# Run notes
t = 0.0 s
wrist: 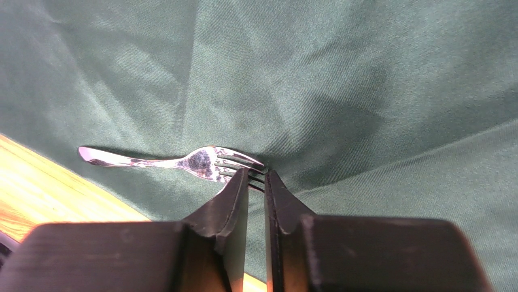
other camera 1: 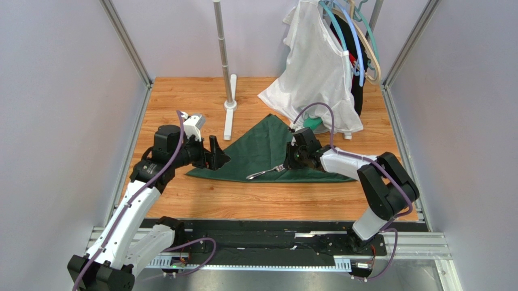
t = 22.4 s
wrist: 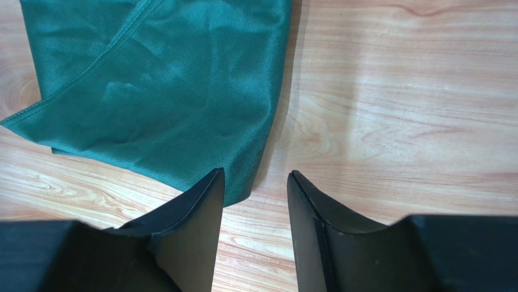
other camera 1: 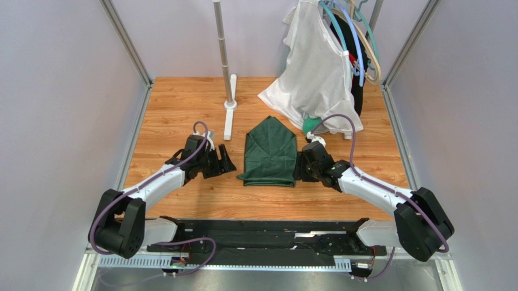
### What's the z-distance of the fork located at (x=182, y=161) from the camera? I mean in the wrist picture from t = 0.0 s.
17.6 centimetres

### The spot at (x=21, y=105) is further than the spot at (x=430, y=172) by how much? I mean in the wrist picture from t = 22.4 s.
8.9 centimetres

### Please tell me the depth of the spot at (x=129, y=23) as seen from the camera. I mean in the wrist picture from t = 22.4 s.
19.2 centimetres

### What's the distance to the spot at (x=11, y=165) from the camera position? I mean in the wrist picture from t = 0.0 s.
25.6 centimetres

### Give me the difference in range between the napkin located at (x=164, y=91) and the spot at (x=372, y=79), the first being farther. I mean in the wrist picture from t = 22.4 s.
4.1 centimetres

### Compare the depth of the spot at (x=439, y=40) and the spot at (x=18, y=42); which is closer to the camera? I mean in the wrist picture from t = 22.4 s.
The spot at (x=439, y=40)

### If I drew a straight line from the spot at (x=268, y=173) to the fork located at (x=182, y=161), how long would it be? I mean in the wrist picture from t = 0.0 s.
6.9 centimetres

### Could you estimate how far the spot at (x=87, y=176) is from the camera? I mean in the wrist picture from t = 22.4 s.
24.9 centimetres

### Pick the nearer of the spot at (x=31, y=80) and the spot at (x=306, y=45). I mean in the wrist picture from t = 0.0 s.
The spot at (x=306, y=45)

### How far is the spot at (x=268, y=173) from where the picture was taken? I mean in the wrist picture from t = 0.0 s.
13.5 centimetres

